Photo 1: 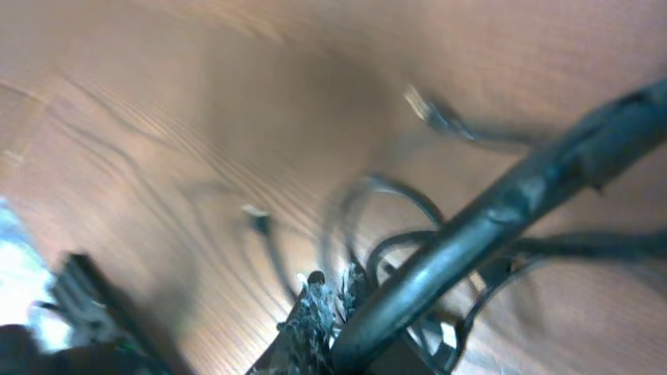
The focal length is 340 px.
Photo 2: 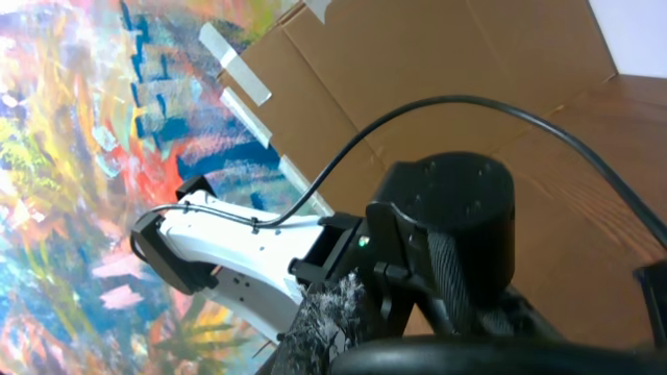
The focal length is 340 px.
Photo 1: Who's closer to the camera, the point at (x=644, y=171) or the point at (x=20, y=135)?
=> point at (x=644, y=171)
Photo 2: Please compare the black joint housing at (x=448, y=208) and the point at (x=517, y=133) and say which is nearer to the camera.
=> black joint housing at (x=448, y=208)
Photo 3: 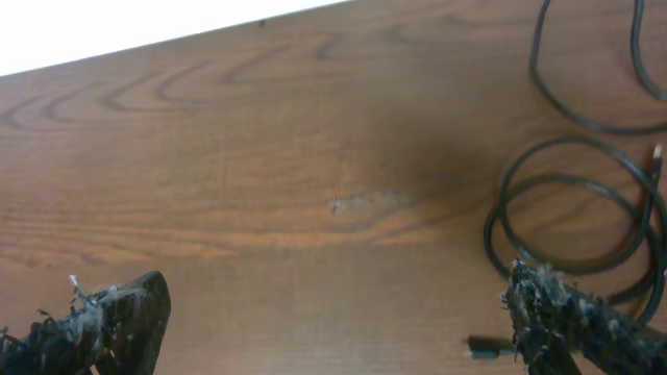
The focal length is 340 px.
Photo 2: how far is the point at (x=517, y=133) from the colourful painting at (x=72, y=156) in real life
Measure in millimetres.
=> 1225
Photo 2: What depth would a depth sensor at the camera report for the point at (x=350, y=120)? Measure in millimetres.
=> 896
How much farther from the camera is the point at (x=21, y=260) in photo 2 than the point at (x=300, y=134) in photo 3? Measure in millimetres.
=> 646
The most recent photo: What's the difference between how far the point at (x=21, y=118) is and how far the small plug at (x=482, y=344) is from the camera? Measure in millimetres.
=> 266
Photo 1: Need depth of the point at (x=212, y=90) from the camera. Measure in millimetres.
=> 454
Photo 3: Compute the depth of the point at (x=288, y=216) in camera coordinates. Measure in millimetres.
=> 365
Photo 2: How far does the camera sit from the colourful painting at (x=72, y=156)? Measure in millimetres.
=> 929
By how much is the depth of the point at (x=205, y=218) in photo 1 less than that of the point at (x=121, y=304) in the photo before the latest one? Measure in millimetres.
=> 727
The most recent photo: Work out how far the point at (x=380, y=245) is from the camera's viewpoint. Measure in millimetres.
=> 330
